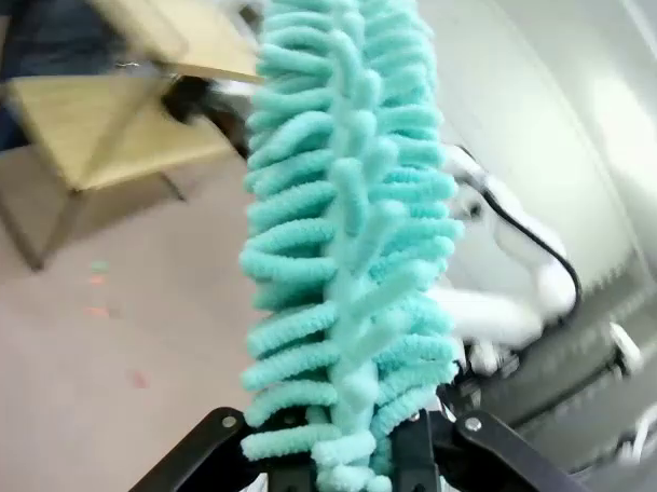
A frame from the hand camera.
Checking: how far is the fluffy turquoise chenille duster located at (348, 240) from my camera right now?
96 millimetres.
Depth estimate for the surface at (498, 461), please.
80 millimetres.
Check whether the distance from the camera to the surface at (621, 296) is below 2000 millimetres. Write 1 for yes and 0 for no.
0
